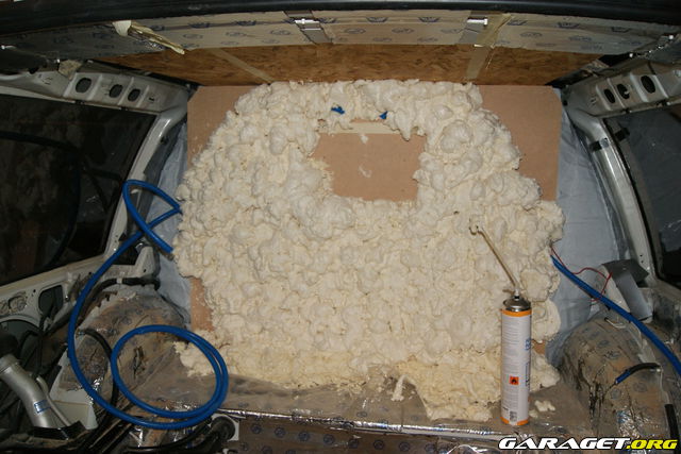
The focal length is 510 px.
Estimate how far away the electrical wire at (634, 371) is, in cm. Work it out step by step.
Opposite edges: (613, 382), (660, 366)
True size ≈ 10.7 cm
Size in pixels = √((660 − 613)² + (382 − 366)²) = 50 px
Distance = focal length × true size ÷ size in pixels = 510 × 10.7 ÷ 50 = 109.1 cm
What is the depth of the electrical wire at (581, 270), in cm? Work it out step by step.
Opposite edges: (551, 250), (608, 277)
True size ≈ 16.6 cm
Size in pixels = √((608 − 551)² + (277 − 250)²) = 63 px
Distance = focal length × true size ÷ size in pixels = 510 × 16.6 ÷ 63 = 134.4 cm
